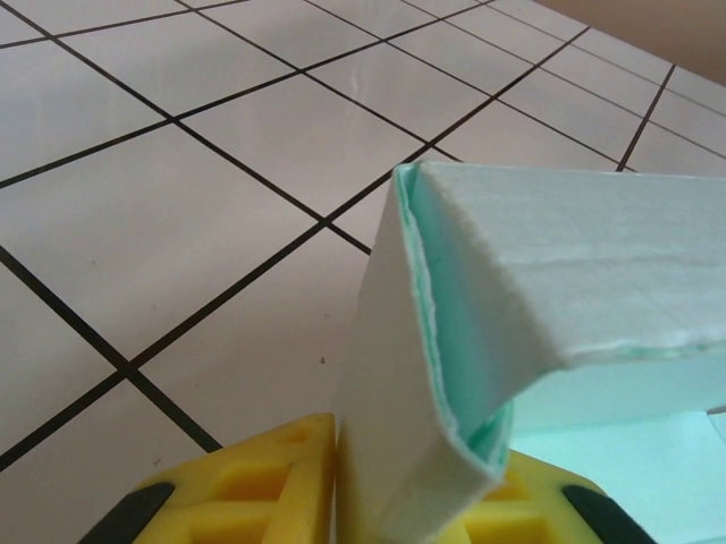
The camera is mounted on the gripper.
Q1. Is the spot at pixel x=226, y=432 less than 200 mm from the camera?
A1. Yes.

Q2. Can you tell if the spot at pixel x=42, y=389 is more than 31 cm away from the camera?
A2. No.

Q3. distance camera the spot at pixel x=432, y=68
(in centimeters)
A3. 33.7 cm.

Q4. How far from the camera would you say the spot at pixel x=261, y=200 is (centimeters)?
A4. 20.2 cm.

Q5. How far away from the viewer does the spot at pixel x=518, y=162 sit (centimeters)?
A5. 27.4 cm.

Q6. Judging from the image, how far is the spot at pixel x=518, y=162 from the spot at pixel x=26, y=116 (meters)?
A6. 0.260 m.

